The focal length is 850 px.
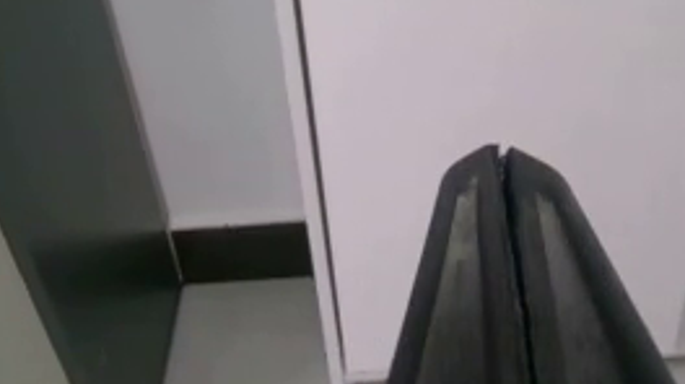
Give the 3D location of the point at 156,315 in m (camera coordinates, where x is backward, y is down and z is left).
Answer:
(-0.808, 0.116, 0.170)

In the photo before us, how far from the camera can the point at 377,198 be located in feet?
1.691

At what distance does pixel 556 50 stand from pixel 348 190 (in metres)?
0.149

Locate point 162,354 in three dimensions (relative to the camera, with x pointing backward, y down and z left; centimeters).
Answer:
(-81.2, 15.3, 16.6)

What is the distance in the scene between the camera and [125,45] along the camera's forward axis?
0.758 metres

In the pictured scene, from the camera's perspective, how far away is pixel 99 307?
0.666 meters

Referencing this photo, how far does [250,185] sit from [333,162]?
35.9 centimetres

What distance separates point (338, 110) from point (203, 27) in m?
0.308

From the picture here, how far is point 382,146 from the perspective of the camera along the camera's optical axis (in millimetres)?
493

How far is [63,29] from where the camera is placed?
2.075 ft

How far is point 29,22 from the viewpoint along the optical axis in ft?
1.896

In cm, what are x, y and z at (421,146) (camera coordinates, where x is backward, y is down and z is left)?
(-49.2, -2.6, -4.8)

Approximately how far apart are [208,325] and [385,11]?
19.67 inches

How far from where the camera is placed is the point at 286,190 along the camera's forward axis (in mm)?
847

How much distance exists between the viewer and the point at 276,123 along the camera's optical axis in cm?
80.3

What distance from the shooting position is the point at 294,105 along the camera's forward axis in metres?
0.476
